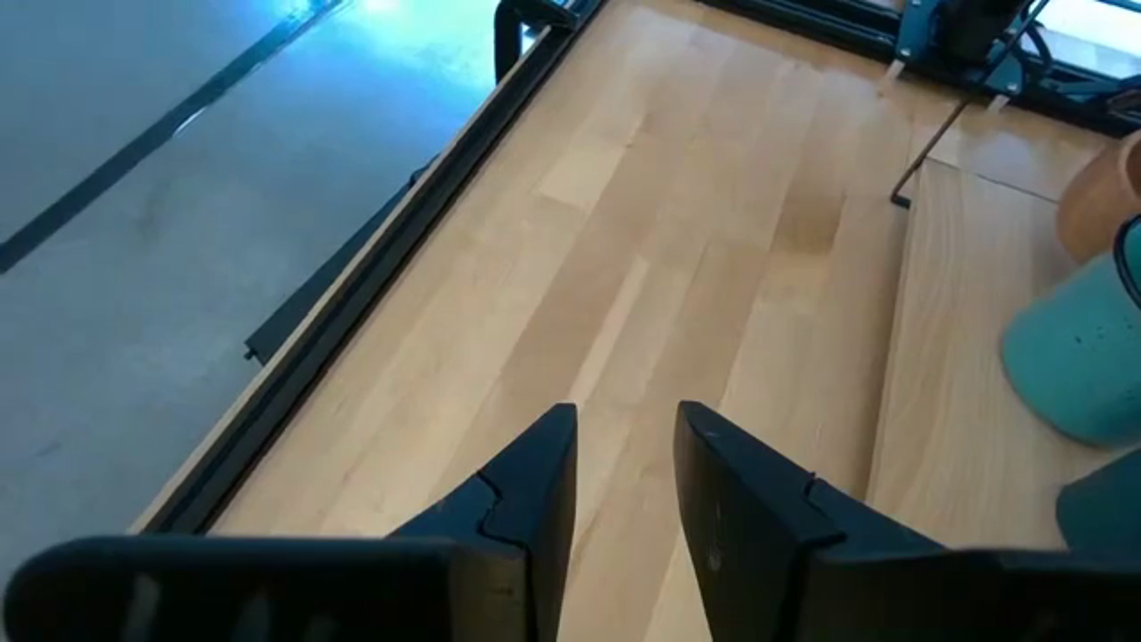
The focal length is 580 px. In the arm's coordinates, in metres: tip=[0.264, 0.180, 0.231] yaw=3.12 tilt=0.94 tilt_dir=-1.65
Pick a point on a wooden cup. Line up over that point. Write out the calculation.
Wooden cup: pixel (1099, 204)
Where the gripper would land: (560, 609)
Error right in the image: about 0.323 m
Error up in the image: about 0.214 m
Image right, in the arm's axes = (cos(yaw), sin(yaw)) = (cos(3.12), sin(3.12)) = (-1.000, 0.022)
Image up, in the arm's axes = (-sin(yaw), cos(yaw)) = (-0.022, -1.000)
Move = error right * image right + error up * image up = 0.323 * (-1.000, 0.022) + 0.214 * (-0.022, -1.000) = (-0.328, -0.207) m
Target = tip + move = (0.264, 0.180) + (-0.328, -0.207) = (-0.064, -0.027) m
Length of the move = sqrt((-0.328)^2 + (-0.207)^2) = 0.388 m
Lined up before moving (within 0.02 m)? 0.388 >= 0.02, so no
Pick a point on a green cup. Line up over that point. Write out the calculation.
Green cup: pixel (1072, 339)
Where the gripper would land: (560, 609)
Error right in the image: about 0.271 m
Error up in the image: about 0.122 m
Image right, in the arm's axes = (cos(yaw), sin(yaw)) = (cos(3.12), sin(3.12)) = (-1.000, 0.022)
Image up, in the arm's axes = (-sin(yaw), cos(yaw)) = (-0.022, -1.000)
Move = error right * image right + error up * image up = 0.271 * (-1.000, 0.022) + 0.122 * (-0.022, -1.000) = (-0.274, -0.116) m
Target = tip + move = (0.264, 0.180) + (-0.274, -0.116) = (-0.010, 0.064) m
Length of the move = sqrt((-0.274)^2 + (-0.116)^2) = 0.298 m
Lined up before moving (within 0.02 m)? 0.298 >= 0.02, so no
